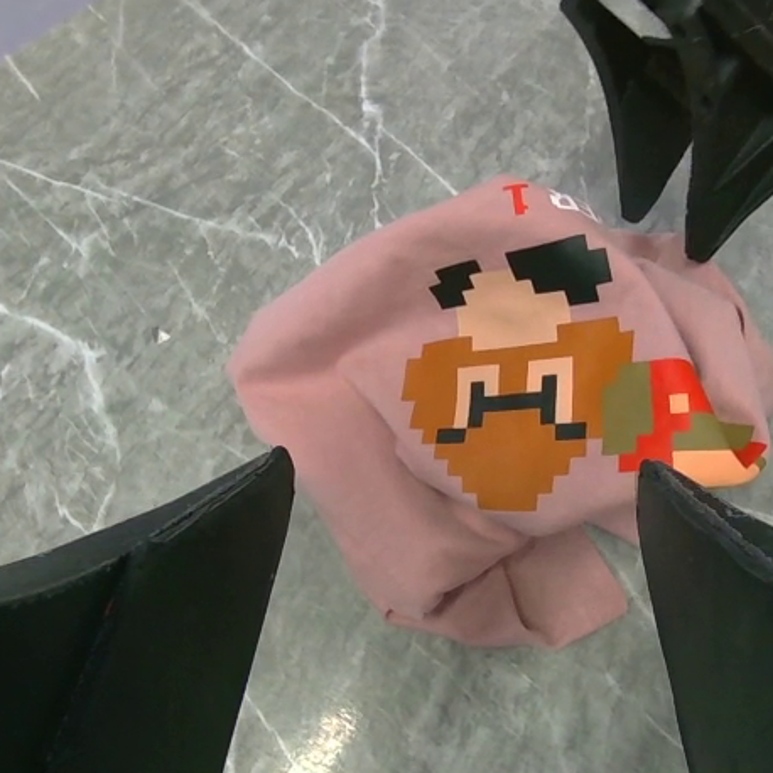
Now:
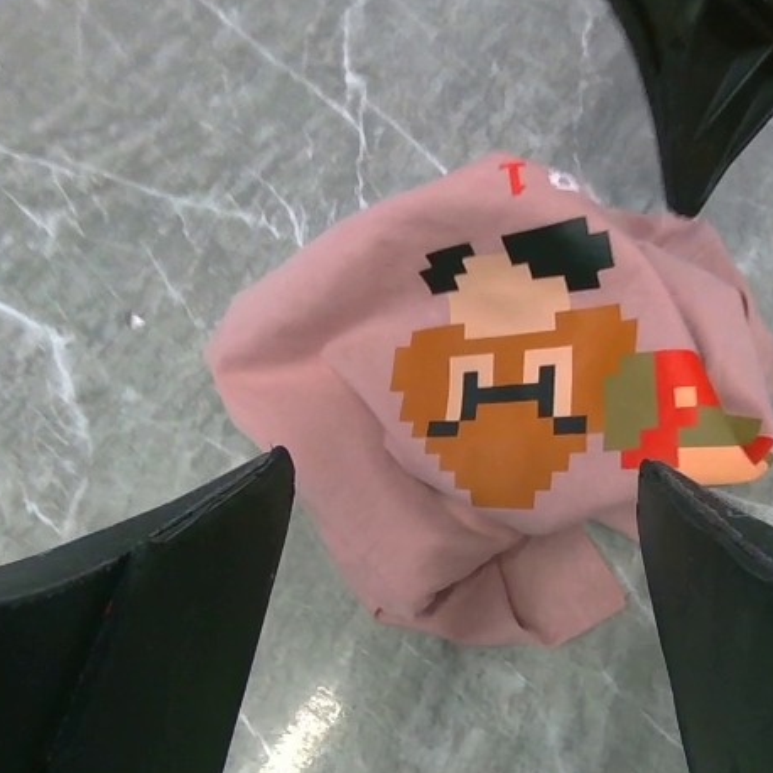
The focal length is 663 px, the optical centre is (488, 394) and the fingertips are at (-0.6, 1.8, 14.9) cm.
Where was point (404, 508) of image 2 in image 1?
[414, 512]
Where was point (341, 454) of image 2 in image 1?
[355, 461]
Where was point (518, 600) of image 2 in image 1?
[524, 602]
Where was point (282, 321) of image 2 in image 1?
[300, 334]
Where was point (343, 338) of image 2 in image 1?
[357, 350]
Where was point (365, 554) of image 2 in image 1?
[376, 557]
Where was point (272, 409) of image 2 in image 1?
[290, 418]
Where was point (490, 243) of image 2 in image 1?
[495, 260]
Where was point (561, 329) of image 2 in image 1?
[562, 341]
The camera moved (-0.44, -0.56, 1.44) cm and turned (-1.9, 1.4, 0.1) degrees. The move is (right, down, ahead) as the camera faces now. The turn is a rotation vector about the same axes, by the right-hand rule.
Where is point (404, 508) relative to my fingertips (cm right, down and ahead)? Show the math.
In image 1: (414, 512)
Lens distortion: small
Without the rotation = (414, 512) rotated by (1.9, -1.4, -0.1) degrees = (398, 490)
Shift in y = 490 − 508 = -18 px
Pixels from centre = 490 − 394 = 96 px
Depth = (focal length × move down − pixels from centre × move ahead) ÷ shift = (663 × (-0.56) − 96 × 1.44) ÷ (-18) = (-371.28 − 138.24) ÷ (-18) = -509.52 ÷ (-18) = 28.3 cm
Right of the camera = (x − centre x) × depth ÷ focal length = (404 − 488) × 28.3 ÷ 663 = -3.6 cm
Down from the camera = (y − centre y) × depth ÷ focal length = (508 − 394) × 28.3 ÷ 663 = 4.9 cm
Offset = (right, down, depth) − fingertips = (-3.6, 4.9, 28.3) − (-0.6, 1.8, 14.9) = (-3.0, 3.1, 13.4) cm
Between the fingers? no
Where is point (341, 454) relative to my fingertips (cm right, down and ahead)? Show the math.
In image 1: (355, 461)
Lens distortion: small
Without the rotation = (355, 461) rotated by (1.9, -1.4, -0.1) degrees = (339, 439)
Shift in y = 439 − 454 = -15 px
Pixels from centre = 439 − 394 = 45 px
Depth = (focal length × move down − pixels from centre × move ahead) ÷ shift = (663 × (-0.56) − 45 × 1.44) ÷ (-15) = (-371.28 − 64.8) ÷ (-15) = -436.08 ÷ (-15) = 29.1 cm
Right of the camera = (x − centre x) × depth ÷ focal length = (341 − 488) × 29.1 ÷ 663 = -6.5 cm
Down from the camera = (y − centre y) × depth ÷ focal length = (454 − 394) × 29.1 ÷ 663 = 2.6 cm
Offset = (right, down, depth) − fingertips = (-6.5, 2.6, 29.1) − (-0.6, 1.8, 14.9) = (-5.9, 0.8, 14.2) cm
Between the fingers? no
